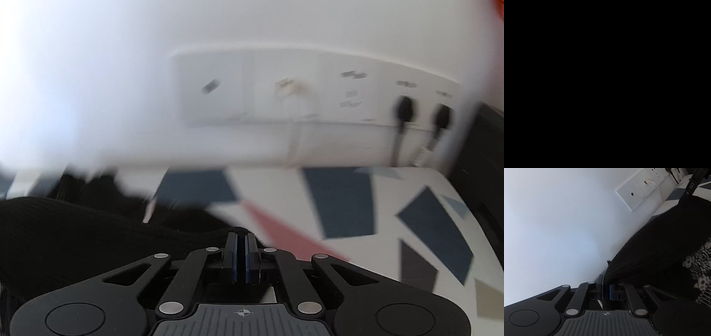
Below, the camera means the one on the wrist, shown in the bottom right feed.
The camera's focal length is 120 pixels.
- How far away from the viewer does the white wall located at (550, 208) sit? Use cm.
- Its depth is about 30.8 cm.
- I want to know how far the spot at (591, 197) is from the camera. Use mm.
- Around 343 mm.
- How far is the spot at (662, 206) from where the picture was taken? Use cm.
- Depth: 43.1 cm.
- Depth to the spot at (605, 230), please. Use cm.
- Somewhere near 38.3 cm.
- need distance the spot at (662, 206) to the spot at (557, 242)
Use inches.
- Approximately 16.8 in.
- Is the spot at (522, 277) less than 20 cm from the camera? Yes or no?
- No
